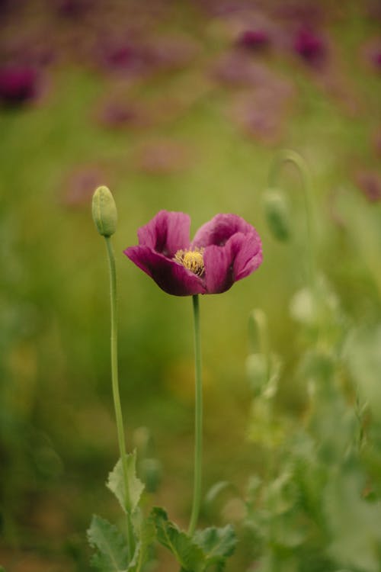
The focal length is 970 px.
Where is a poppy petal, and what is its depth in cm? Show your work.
Location: (165, 271)
Edges: (126, 249), (204, 293)
Size in the image = √((204 − 126)² + (293 − 249)²) = 90 px
True size ≈ 4.7 cm
Distance from the camera = focal length × true size / size in the image = 970 × 4.7 / 90 = 50.7 cm
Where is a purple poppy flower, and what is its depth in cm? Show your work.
Location: (197, 256)
Edges: (124, 253), (261, 253)
Size in the image = 261 − 124 = 137 px
True size ≈ 7.4 cm
Distance from the camera = focal length × true size / size in the image = 970 × 7.4 / 137 = 52.4 cm
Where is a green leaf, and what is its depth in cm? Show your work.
Location: (131, 483)
Edges: (126, 455), (128, 512)
Size in the image = √((128 − 126)² + (512 − 455)²) = 57 px
True size ≈ 3.0 cm
Distance from the camera = focal length × true size / size in the image = 970 × 3.0 / 57 = 51.1 cm
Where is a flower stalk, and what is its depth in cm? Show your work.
Location: (116, 387)
Edges: (107, 236), (129, 557)
Size in the image = √((129 − 107)² + (557 − 236)²) = 322 px
True size ≈ 16.6 cm
Distance from the camera = focal length × true size / size in the image = 970 × 16.6 / 322 = 50.0 cm
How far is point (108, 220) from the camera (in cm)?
50.6
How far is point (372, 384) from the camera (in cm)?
42.8
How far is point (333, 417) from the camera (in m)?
0.56
